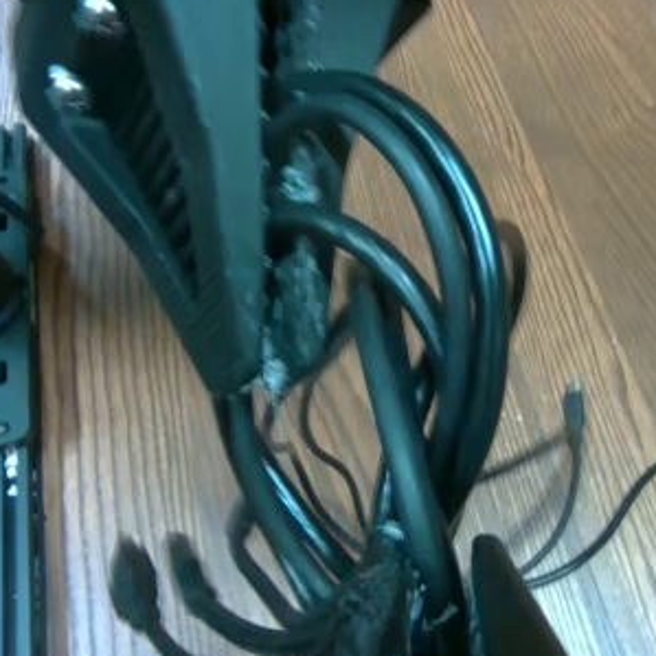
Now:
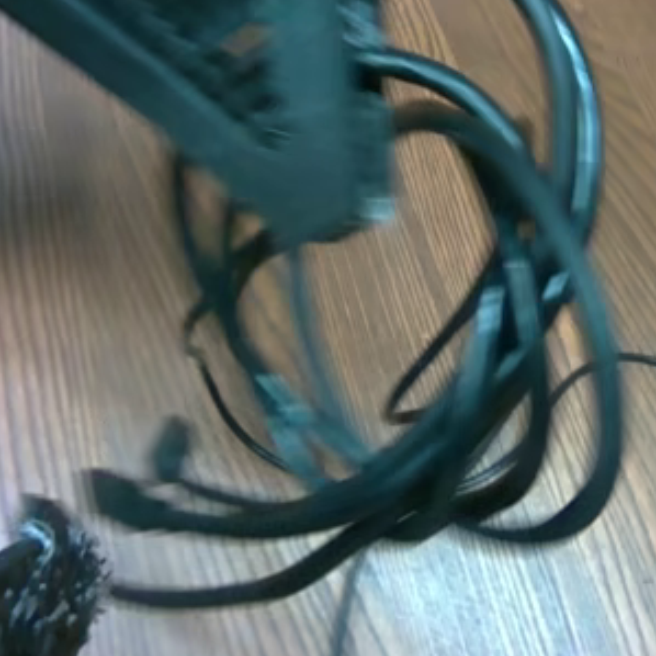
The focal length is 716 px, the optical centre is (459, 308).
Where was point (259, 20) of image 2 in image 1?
moved
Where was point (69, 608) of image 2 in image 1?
on the gripper
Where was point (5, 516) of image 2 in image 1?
[105, 571]
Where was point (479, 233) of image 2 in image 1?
[554, 316]
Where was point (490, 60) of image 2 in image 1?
[565, 152]
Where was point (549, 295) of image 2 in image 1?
moved
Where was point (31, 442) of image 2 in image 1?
[133, 502]
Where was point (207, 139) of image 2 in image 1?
moved
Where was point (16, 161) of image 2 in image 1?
hidden
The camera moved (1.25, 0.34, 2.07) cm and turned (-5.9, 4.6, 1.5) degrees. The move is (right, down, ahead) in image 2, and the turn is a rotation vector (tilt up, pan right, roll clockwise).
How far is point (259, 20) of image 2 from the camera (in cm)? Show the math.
Same point in image 1: it moved, so can't triangulate
Estimated depth ≈ 10.3 cm
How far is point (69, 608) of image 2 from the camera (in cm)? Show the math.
Same point in image 1: it moves with the camera, so can't triangulate
Estimated depth ≈ 8.5 cm
